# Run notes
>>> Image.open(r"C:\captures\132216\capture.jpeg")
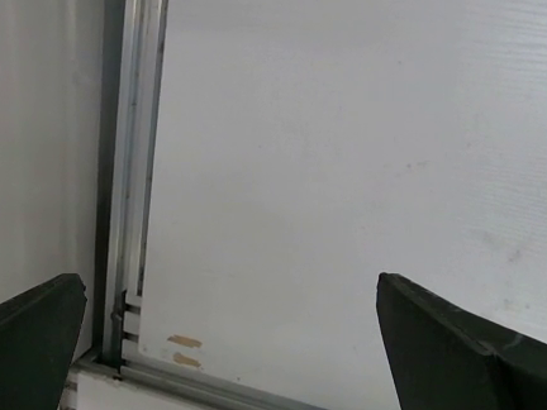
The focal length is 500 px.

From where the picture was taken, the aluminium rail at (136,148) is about 430 mm away.
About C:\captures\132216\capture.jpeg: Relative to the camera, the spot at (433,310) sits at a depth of 108 mm.
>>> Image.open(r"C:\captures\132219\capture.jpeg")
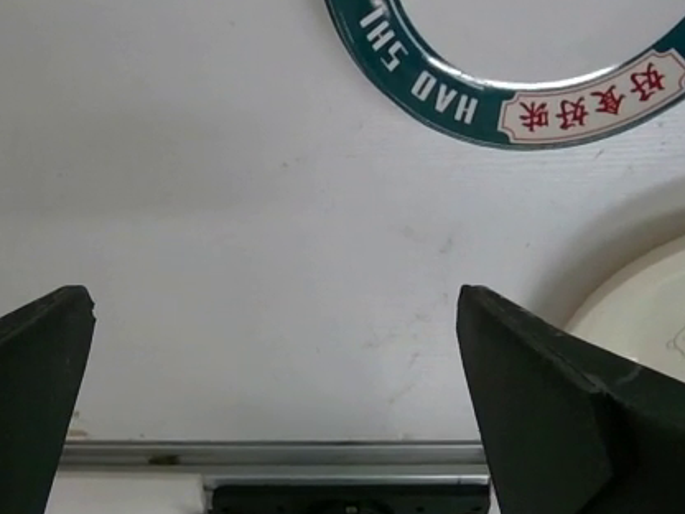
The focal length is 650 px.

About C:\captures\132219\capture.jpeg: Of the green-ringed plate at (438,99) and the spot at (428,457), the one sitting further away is the spot at (428,457).
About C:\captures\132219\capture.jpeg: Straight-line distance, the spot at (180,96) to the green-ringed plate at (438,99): 114 mm.
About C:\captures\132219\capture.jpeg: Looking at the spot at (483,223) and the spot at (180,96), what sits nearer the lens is the spot at (180,96).
